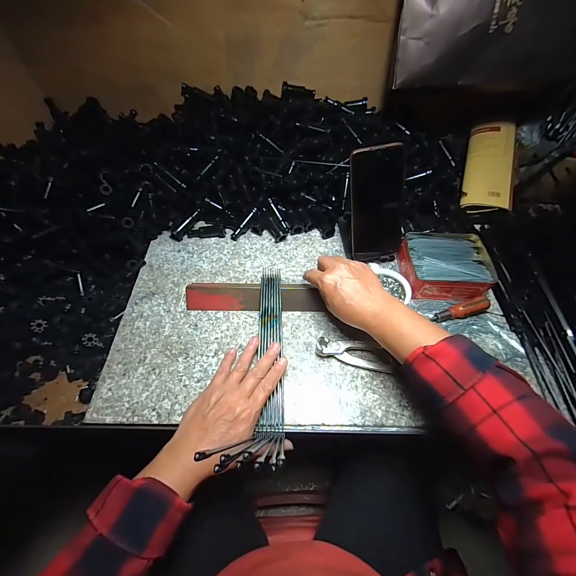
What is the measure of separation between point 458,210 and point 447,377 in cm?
38.2

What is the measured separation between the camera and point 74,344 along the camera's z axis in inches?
16.24

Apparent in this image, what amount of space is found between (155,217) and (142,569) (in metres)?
0.472

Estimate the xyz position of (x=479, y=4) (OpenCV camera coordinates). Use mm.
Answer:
(275, -407, 412)

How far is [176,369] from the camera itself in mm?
385

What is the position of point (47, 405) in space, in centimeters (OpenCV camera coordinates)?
(-32.2, 15.7, 38.3)

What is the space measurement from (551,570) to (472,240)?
1.347ft

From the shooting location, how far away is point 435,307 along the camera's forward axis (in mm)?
439

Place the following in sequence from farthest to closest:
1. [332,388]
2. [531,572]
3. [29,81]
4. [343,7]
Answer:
[29,81] → [343,7] → [332,388] → [531,572]

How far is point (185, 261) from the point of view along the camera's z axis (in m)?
0.495

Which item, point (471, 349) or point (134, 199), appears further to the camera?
point (134, 199)

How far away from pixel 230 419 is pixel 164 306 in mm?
212

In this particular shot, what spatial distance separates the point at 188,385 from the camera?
37.4 cm

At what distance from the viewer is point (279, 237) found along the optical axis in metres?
0.509

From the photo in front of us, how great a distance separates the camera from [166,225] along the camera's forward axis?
0.522m

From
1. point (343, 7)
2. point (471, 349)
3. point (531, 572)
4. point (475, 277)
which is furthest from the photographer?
point (343, 7)

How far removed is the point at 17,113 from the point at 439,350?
0.800m

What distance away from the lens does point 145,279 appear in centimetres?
47.1

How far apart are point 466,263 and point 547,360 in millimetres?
167

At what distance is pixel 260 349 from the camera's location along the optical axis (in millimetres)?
386

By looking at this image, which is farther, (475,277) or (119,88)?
(119,88)

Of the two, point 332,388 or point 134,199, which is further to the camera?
point 134,199

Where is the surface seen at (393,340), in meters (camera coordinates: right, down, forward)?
(0.116, 0.057, 0.315)
